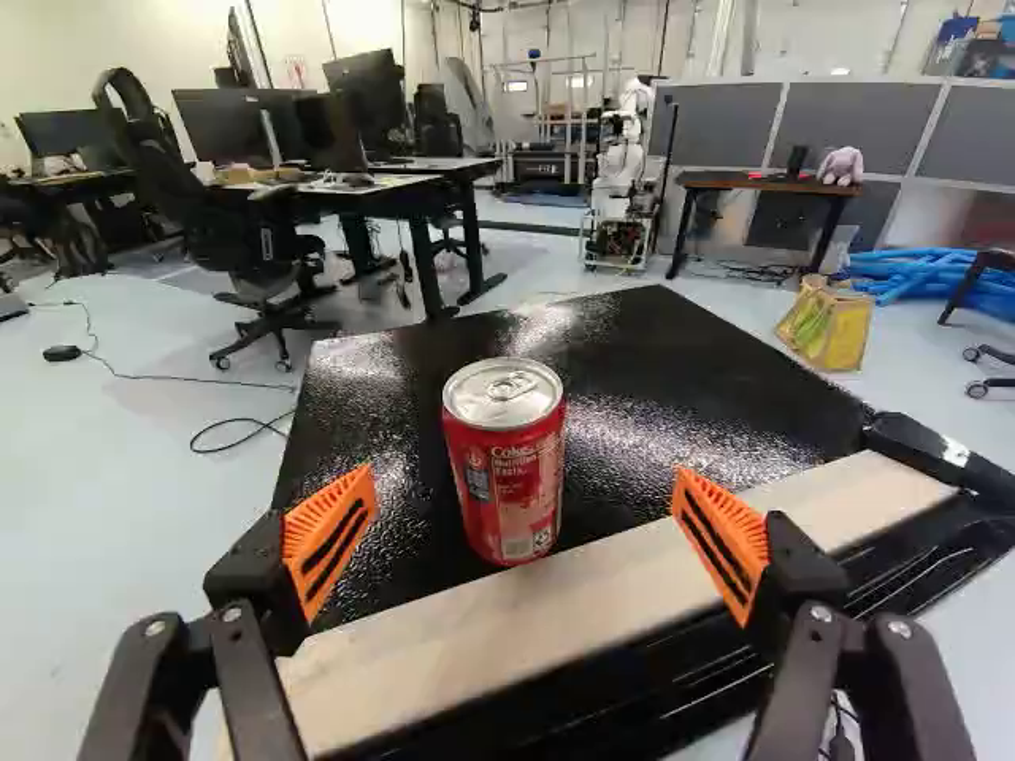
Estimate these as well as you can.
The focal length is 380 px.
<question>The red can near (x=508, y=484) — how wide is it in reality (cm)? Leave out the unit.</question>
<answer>5.2</answer>
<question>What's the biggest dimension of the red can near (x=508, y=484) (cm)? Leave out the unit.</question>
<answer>11.5</answer>
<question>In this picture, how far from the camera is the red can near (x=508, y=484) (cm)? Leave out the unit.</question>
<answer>16.9</answer>
